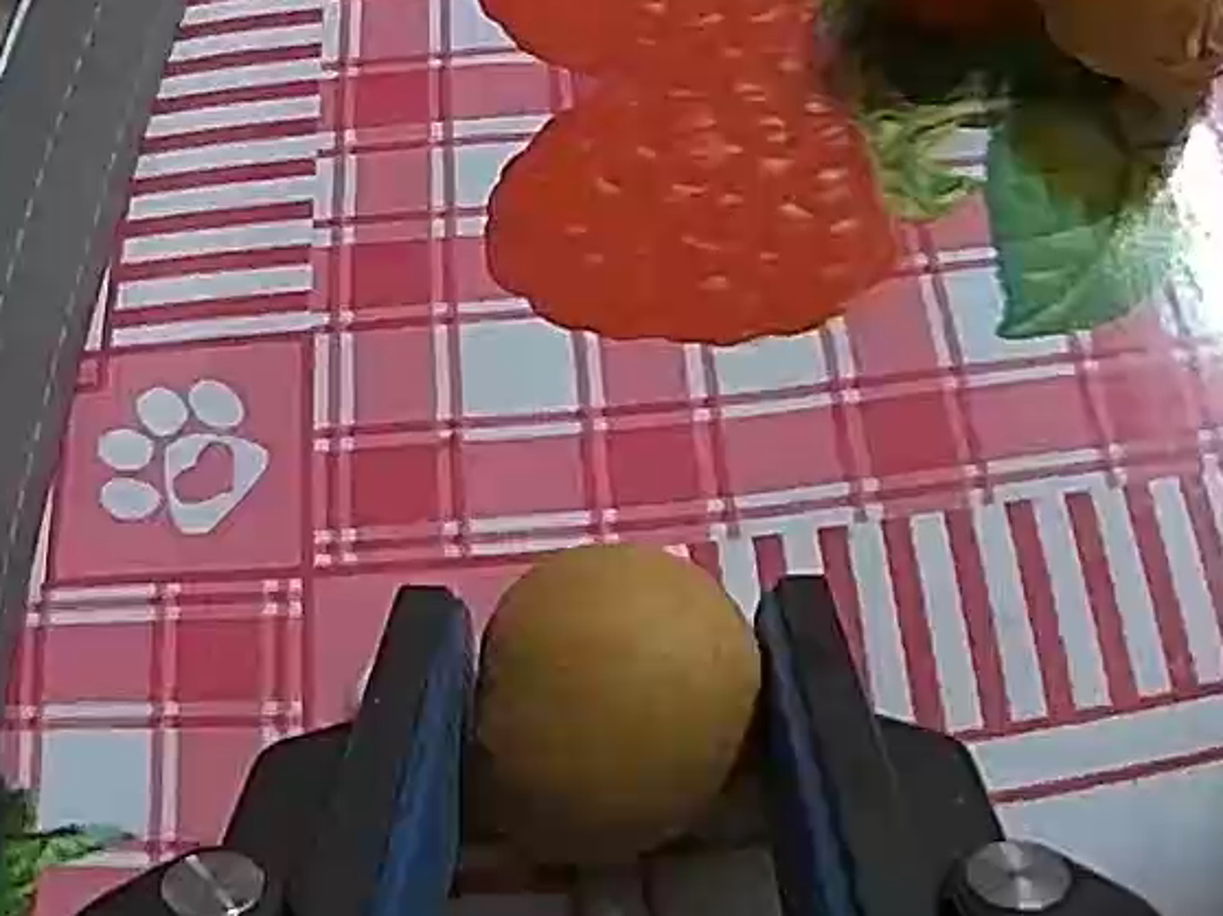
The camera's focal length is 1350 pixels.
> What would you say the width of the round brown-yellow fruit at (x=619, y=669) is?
about 2.2cm
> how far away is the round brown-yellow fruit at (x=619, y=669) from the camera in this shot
about 10.1cm
